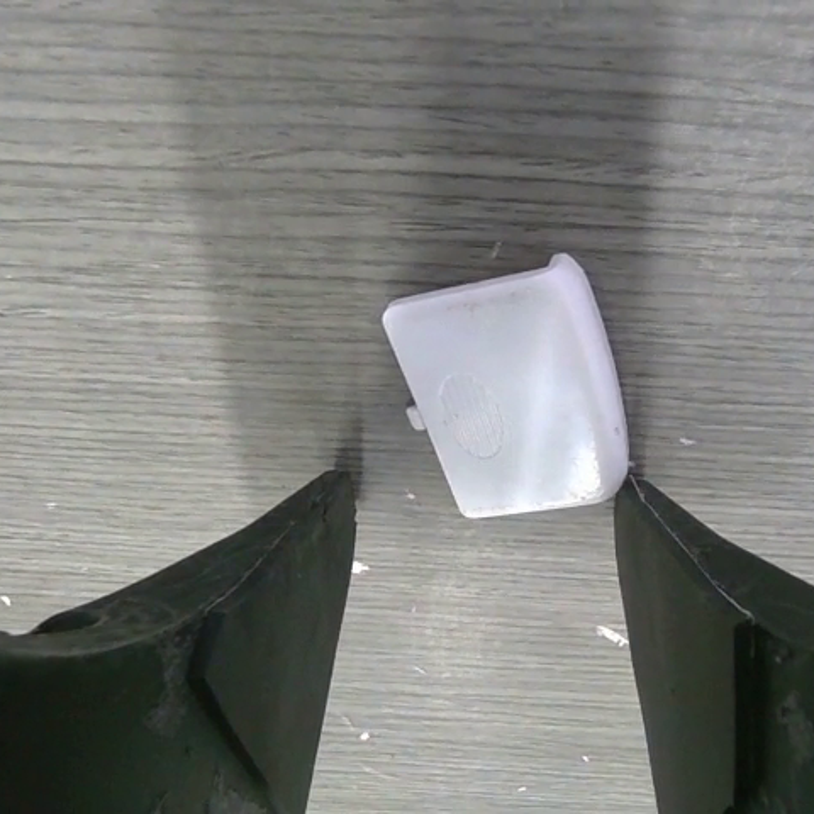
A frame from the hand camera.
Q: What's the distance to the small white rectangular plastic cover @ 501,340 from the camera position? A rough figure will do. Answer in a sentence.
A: The distance from the camera to the small white rectangular plastic cover @ 501,340 is 5in.
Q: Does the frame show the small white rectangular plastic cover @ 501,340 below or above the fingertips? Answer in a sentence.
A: The small white rectangular plastic cover @ 501,340 appears above the fingertips in the frame.
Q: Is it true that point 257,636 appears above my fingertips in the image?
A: No.
